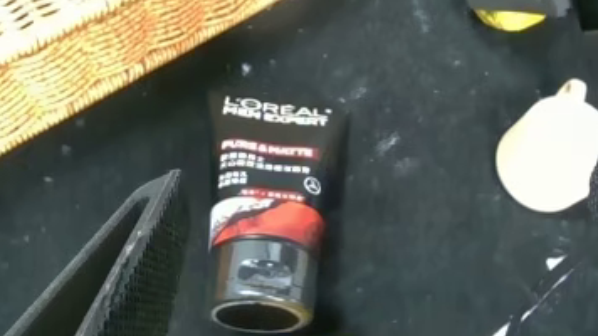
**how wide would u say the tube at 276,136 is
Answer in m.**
0.051

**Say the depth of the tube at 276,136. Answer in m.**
0.275

